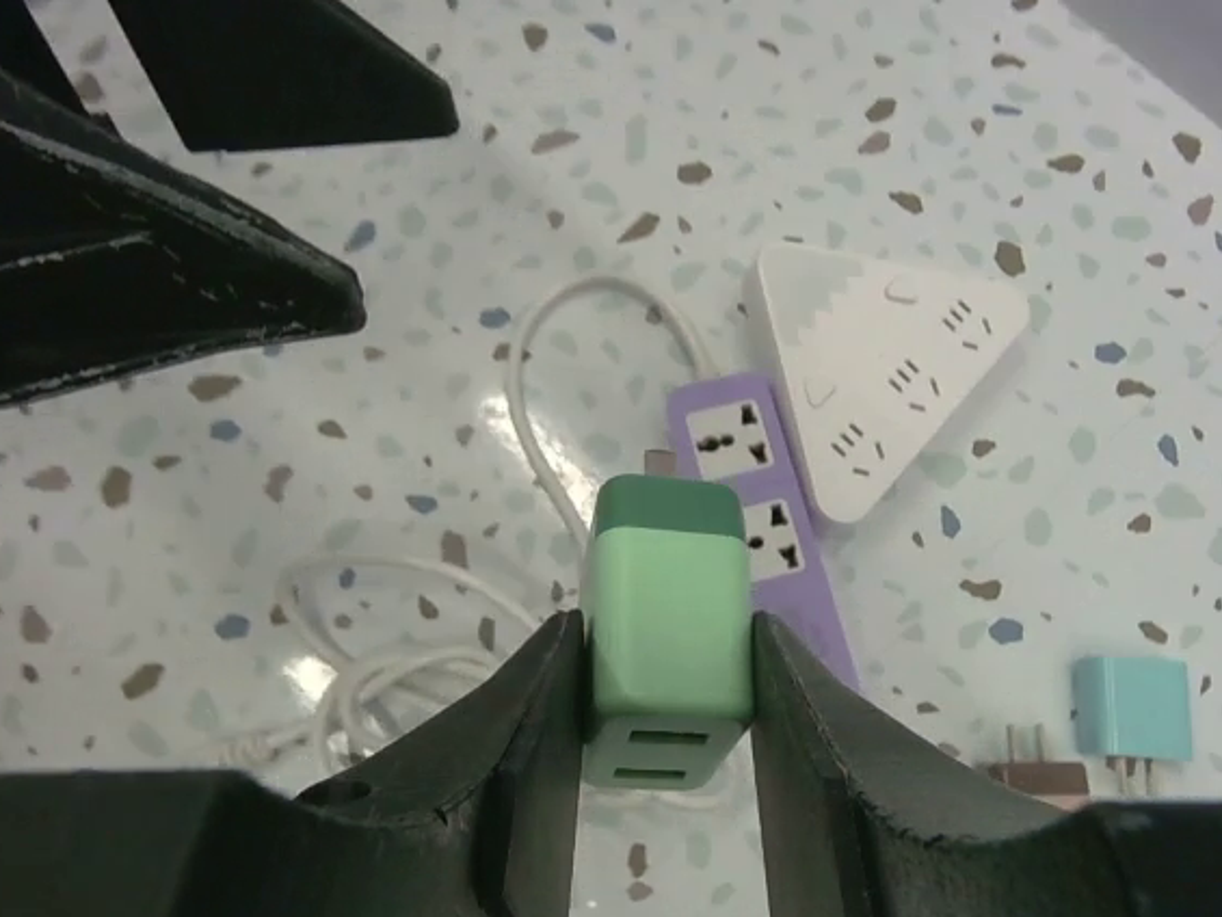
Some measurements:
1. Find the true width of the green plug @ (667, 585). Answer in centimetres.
Around 2.5 centimetres.
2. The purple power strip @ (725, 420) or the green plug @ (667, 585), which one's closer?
The green plug.
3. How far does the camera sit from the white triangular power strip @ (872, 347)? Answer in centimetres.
Around 38.8 centimetres.
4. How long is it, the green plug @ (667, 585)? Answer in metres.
Around 0.055 metres.
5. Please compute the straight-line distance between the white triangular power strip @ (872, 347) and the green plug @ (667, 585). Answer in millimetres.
Around 282 millimetres.
